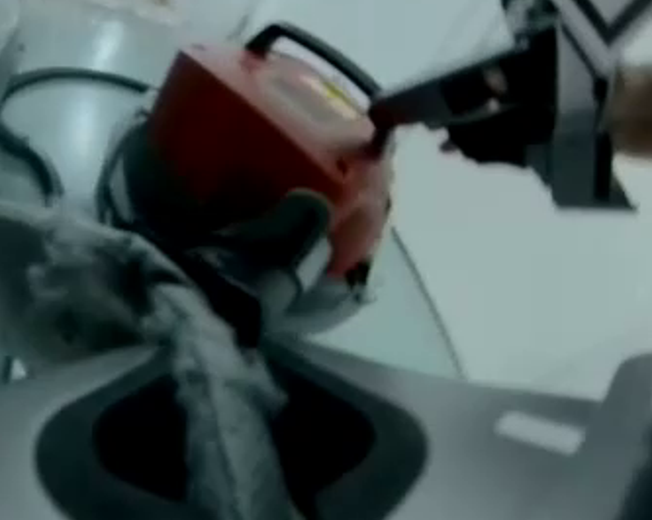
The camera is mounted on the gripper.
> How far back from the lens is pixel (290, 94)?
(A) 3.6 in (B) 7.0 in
(B)
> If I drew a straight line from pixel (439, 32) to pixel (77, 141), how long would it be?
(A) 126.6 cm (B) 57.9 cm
(A)
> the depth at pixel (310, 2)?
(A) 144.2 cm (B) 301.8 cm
(A)
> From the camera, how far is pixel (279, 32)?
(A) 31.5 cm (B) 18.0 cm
(B)
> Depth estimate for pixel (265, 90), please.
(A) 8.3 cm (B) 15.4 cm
(B)
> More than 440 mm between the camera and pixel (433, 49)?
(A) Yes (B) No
(A)
